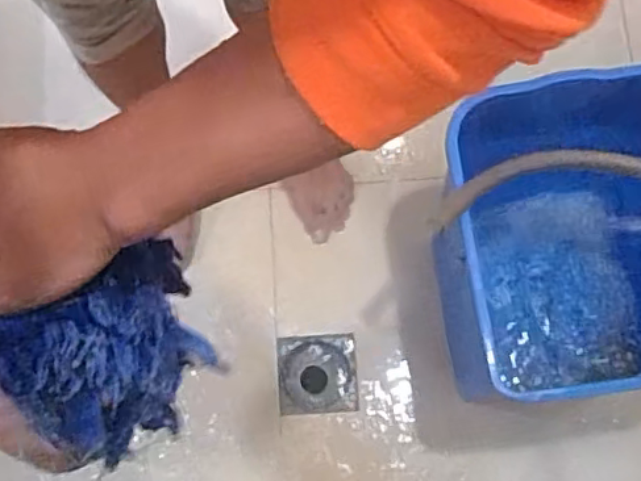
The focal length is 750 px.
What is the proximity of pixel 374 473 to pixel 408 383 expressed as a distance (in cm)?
14.0

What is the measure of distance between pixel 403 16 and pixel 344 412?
0.864 meters

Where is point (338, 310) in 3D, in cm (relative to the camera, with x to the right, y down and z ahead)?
(2.7, 10.8, 112.7)

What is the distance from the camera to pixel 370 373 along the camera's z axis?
3.613 ft

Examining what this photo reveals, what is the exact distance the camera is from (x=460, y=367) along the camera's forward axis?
1012mm

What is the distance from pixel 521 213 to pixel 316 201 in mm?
306

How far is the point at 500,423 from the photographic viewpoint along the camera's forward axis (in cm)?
107.0

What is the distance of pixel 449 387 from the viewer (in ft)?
3.592

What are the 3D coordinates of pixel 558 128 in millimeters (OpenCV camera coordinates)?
(293, -137, 947)

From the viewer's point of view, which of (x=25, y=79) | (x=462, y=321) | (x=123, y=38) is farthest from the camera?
(x=25, y=79)

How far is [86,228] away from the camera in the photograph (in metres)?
0.383

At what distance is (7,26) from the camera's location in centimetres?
125.4

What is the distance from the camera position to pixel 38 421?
389mm

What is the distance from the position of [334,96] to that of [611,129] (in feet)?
2.316

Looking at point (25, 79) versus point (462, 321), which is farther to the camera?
point (25, 79)

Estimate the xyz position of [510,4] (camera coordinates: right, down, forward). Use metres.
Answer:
(0.069, -0.086, 0.283)

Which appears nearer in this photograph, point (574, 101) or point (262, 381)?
point (574, 101)

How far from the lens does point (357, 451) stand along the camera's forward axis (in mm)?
1069

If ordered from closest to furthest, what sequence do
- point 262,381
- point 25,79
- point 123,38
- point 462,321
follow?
point 123,38
point 462,321
point 262,381
point 25,79

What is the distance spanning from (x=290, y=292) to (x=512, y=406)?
0.365 metres

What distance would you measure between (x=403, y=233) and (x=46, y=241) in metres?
0.809

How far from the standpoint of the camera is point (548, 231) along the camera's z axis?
1112 millimetres

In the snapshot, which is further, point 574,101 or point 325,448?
point 325,448
